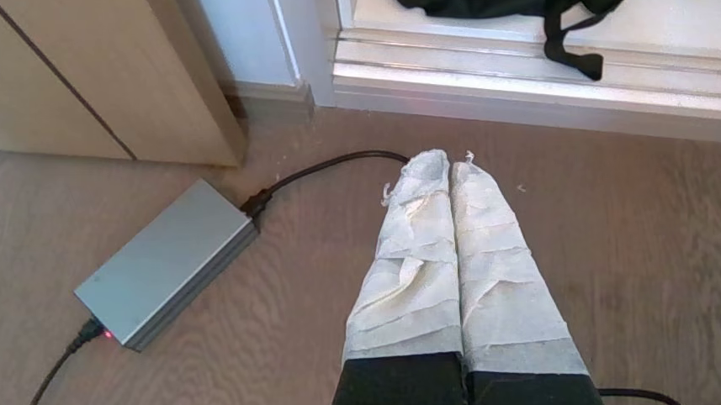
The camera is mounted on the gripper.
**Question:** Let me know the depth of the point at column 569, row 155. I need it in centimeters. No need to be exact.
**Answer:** Close to 81 cm.

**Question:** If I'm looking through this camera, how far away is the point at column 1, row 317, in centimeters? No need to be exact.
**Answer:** Looks like 78 cm.

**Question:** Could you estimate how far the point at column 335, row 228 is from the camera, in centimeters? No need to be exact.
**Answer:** It's 79 cm away.

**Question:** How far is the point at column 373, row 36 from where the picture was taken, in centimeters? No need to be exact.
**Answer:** About 84 cm.

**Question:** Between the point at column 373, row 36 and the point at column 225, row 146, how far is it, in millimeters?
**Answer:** Looks like 286 mm.

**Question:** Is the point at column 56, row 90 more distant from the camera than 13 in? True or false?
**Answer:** True.

